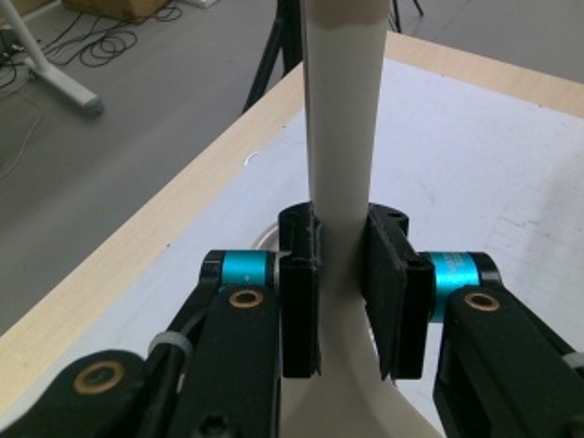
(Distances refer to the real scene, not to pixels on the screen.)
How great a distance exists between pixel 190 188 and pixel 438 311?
403mm

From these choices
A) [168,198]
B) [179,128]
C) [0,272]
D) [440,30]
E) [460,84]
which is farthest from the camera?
[440,30]

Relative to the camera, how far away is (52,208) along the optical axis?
127.1 cm

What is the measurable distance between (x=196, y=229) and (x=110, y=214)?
95.6 cm

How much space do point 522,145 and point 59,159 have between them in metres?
1.449

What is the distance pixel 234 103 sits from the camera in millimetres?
1512

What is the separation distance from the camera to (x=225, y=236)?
39.8 centimetres

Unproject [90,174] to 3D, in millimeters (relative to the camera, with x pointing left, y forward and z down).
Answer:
(680, 1347, -151)

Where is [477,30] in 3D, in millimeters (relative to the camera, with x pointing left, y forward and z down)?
(-810, 1701, -826)

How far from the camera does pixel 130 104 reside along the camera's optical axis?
1.550 m

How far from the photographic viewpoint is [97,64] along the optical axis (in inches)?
68.08

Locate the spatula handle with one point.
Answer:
[344, 137]

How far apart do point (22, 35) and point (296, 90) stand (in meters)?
1.513

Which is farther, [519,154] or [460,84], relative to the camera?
[460,84]

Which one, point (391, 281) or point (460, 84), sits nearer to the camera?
point (391, 281)

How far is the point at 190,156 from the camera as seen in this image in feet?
4.466

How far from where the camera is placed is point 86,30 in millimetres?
1914

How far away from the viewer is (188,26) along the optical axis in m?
1.868
